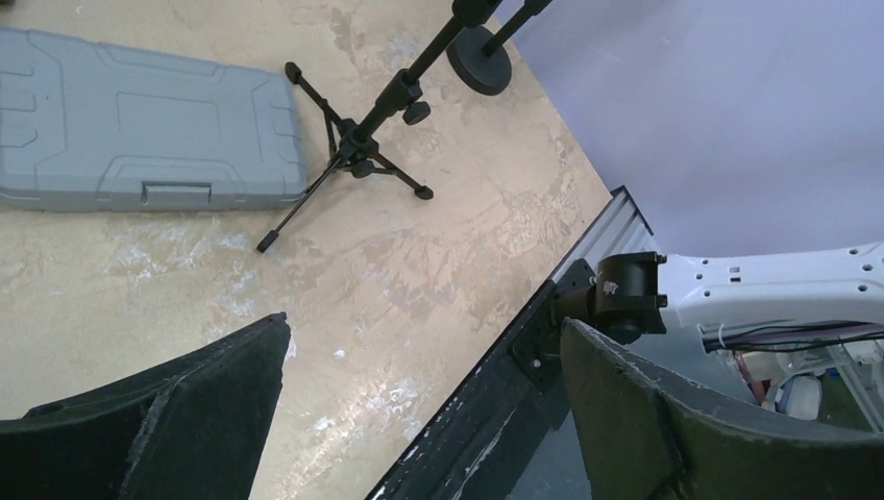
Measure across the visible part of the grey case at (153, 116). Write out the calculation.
Actual size ~ 11.9 cm
Endpoints: (153, 52), (153, 209)
Size in the image = 209 - 52 = 157 px
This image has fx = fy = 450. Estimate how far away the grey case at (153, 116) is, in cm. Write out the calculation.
Distance from the camera = focal length * actual size / size in the image = 450 * 11.9 / 157 = 34.1 cm
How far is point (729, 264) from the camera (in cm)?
41.9
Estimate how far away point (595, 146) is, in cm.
74.1
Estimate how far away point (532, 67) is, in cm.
72.2
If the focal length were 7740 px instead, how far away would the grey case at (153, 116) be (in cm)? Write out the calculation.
Distance from the camera = focal length * actual size / size in the image = 7740 * 11.9 / 157 = 586.7 cm
